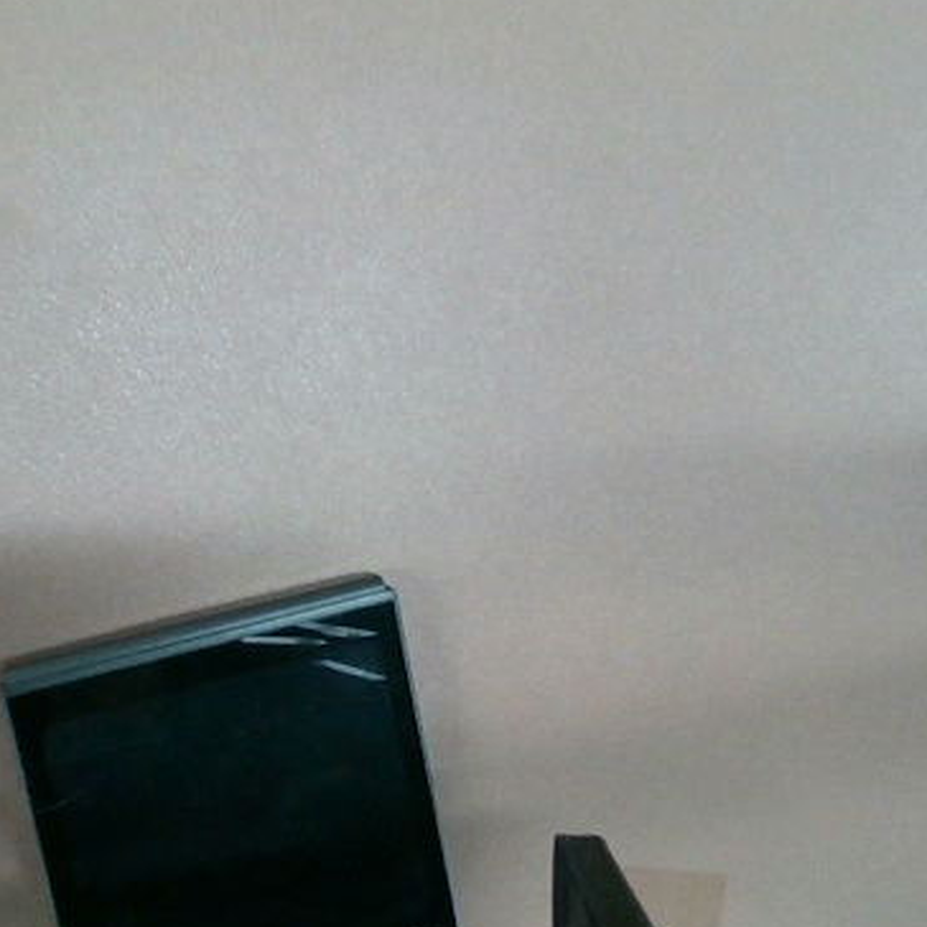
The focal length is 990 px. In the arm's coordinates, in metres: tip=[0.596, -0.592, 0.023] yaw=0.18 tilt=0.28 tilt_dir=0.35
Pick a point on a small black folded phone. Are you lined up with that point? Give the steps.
Small black folded phone: at (233, 846)
Going straight down, the gripper lands at: (247, 821)
Gap right in the picture ≈ -0.003 m
Gap up in the picture ≈ -0.005 m
Picture right, in the arm's axes = (cos(yaw), sin(yaw)) = (cos(0.18), sin(0.18)) = (0.984, 0.179)
Picture up, in the arm's axes = (-sin(yaw), cos(yaw)) = (-0.179, 0.984)
Move = gap right × picture right + gap up × picture up = -0.003 × (0.984, 0.179) + (-0.005) × (-0.179, 0.984) = (-0.002, -0.005) m
New position = tip + move = (0.596, -0.592) + (-0.002, -0.005) = (0.594, -0.597) m
Length of the move = √((-0.002)² + (-0.005)²) = 0.005 m
Lined up (within 0.02 m)? 0.005 < 0.02, so yes
